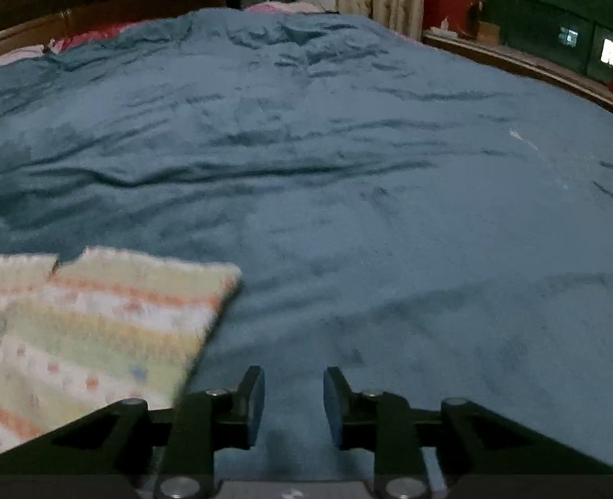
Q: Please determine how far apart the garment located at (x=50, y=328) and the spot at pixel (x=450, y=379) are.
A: Going straight from the garment located at (x=50, y=328) to the spot at pixel (x=450, y=379) covers 10.5 in.
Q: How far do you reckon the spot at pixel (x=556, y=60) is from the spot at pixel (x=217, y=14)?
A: Measured point to point, the spot at pixel (x=556, y=60) and the spot at pixel (x=217, y=14) are 80.7 in apart.
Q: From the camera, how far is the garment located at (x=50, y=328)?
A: Looking through the camera, the garment located at (x=50, y=328) is about 8.7 in away.
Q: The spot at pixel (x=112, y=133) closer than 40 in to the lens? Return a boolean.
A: True
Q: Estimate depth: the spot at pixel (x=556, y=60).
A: As far as I can tell, the spot at pixel (x=556, y=60) is 73.8 in from the camera.
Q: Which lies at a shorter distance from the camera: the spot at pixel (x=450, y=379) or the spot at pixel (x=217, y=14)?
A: For the spot at pixel (x=450, y=379) versus the spot at pixel (x=217, y=14), closer to the camera is the spot at pixel (x=450, y=379).
